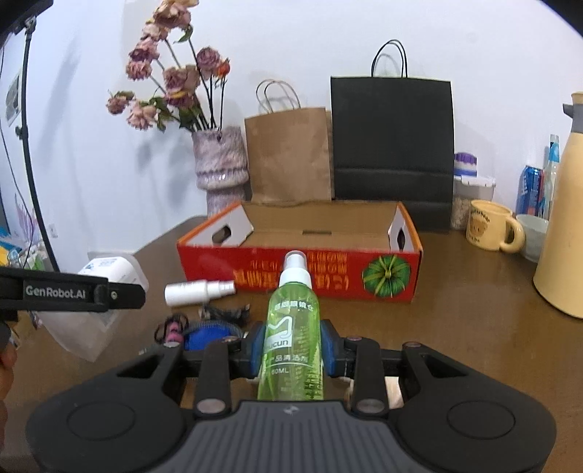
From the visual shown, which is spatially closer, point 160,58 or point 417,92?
point 417,92

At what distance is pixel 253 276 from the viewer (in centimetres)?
35.8

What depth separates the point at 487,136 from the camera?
1.612 feet

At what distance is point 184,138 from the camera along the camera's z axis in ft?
2.317

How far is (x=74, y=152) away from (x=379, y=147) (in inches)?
48.66

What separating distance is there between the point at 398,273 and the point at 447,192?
1.011ft

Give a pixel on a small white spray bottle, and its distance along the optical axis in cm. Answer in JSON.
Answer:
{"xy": [199, 290], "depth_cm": 34.4}

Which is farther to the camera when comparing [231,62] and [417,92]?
[231,62]

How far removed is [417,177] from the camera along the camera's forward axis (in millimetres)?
492

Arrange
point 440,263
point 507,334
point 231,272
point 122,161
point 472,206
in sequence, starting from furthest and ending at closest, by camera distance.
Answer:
point 122,161
point 472,206
point 440,263
point 231,272
point 507,334

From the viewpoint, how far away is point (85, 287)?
120mm

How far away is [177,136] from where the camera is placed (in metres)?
0.709

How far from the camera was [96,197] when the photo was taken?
0.907 meters

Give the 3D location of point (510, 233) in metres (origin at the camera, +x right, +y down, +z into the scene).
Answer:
(0.437, -0.058, 0.412)

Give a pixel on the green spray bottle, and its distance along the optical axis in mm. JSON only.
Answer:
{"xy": [293, 328], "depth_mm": 121}

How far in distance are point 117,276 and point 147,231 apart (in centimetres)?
85.8

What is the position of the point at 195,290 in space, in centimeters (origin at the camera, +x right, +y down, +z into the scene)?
(-13.1, 3.8, 34.4)

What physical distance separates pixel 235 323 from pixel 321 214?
12.29 inches

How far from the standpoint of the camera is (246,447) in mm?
43
